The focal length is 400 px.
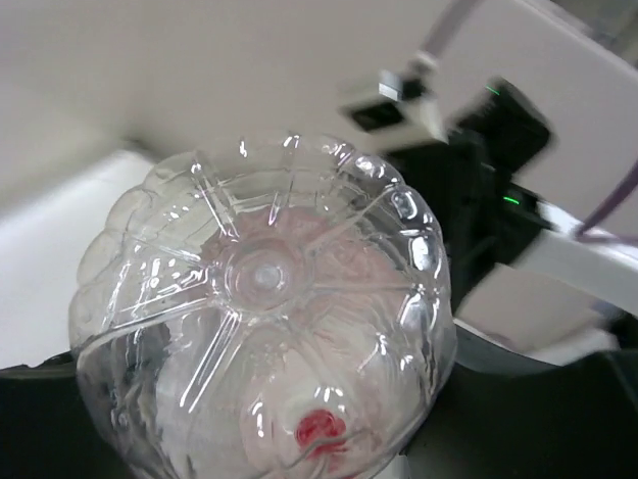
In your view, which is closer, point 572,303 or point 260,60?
point 260,60

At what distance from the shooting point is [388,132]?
1.120 ft

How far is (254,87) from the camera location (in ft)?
2.48

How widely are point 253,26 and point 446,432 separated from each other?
75.0 cm

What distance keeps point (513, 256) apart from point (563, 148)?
16.02 inches

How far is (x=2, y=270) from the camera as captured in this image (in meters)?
0.56

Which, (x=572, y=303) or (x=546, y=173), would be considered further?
(x=572, y=303)

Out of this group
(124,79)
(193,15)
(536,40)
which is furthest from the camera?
(193,15)

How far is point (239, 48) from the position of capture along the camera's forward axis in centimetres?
72.3

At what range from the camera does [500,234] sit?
1.075 ft

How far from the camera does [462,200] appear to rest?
309 mm

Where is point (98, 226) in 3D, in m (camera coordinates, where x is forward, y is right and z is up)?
(0.666, -0.368, 0.022)

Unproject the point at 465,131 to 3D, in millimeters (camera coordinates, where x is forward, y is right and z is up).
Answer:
(329, 122, 90)

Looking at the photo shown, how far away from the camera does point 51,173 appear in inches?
24.44

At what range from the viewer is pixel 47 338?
1.716 feet

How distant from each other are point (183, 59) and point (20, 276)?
45.1cm

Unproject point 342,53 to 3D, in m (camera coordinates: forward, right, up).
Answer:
(0.671, 0.040, 0.313)

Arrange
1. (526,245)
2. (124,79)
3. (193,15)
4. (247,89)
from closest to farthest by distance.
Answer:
(526,245)
(124,79)
(193,15)
(247,89)

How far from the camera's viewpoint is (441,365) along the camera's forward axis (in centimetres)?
8.1

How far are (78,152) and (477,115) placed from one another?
0.61m

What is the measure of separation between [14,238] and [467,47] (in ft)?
2.41

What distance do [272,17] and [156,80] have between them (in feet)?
0.75

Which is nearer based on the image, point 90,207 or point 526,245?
point 526,245
